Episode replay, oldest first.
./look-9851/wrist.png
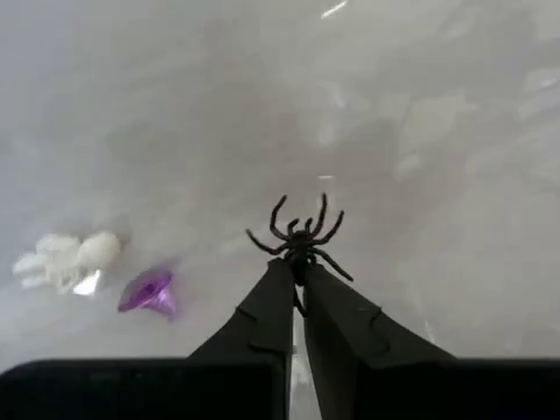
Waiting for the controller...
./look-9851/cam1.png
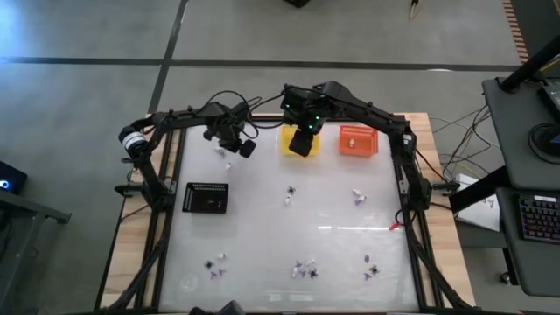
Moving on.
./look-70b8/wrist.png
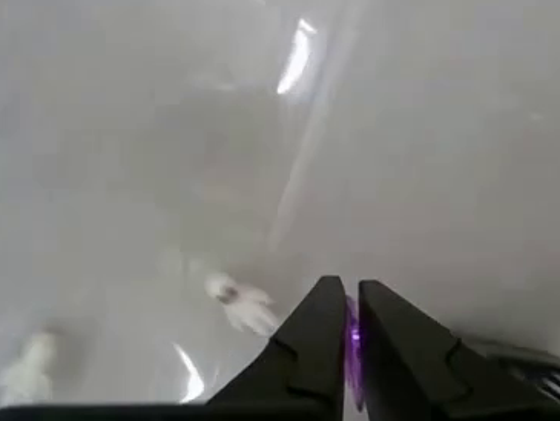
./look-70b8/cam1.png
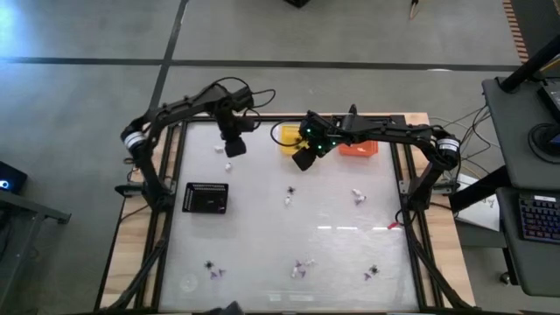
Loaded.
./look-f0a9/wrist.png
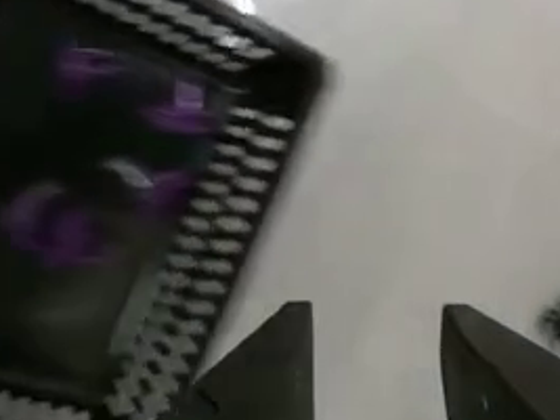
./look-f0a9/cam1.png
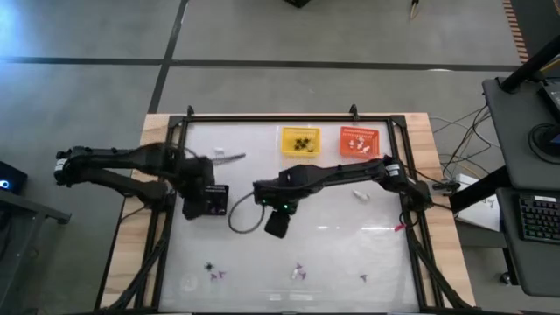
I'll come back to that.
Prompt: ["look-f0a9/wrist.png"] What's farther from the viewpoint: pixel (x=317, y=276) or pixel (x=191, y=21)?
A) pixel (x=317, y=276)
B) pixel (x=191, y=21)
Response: A) pixel (x=317, y=276)

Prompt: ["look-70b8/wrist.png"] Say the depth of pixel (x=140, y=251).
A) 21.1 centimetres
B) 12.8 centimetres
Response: A) 21.1 centimetres

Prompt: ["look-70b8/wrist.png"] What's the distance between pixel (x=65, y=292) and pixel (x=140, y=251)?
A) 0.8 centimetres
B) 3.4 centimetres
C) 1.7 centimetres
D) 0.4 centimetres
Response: B) 3.4 centimetres

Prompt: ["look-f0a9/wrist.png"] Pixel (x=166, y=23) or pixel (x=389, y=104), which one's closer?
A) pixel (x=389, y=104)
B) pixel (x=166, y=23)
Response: B) pixel (x=166, y=23)

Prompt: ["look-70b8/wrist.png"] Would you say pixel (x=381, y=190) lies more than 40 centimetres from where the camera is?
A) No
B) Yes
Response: A) No

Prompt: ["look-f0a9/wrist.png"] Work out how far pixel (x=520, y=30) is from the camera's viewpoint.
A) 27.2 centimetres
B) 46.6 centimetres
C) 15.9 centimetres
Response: A) 27.2 centimetres

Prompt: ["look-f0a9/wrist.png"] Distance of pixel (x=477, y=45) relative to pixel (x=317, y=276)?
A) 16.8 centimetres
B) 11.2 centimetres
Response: B) 11.2 centimetres

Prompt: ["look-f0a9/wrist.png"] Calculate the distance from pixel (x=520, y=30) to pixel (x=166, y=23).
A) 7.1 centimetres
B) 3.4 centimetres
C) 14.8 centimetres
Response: C) 14.8 centimetres

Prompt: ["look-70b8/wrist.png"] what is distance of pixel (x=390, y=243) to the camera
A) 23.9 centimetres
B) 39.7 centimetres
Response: A) 23.9 centimetres

